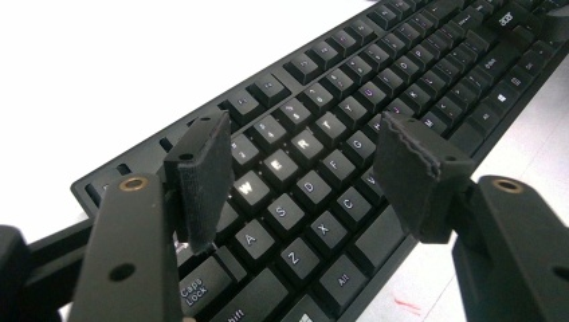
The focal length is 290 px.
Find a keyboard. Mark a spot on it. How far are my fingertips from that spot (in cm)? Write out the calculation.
Where the fingertips would meet: at (297, 148), depth ~ 10.8 cm
Keyboard: at (444, 62), depth ~ 19.7 cm
Ahead = object depth - fingertip depth = 19.7 - 10.8 = 8.9 cm
Right of the fingertips ~ 10.4 cm
Down from the fingertips ~ -6.3 cm
Distance = sqrt(ahead**2 + right**2 + down**2) = sqrt(8.9**2 + 10.4**2 + (-6.3)**2) = 15.1 cm
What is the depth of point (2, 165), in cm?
14.6
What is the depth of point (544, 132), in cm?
20.9
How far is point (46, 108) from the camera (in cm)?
16.3
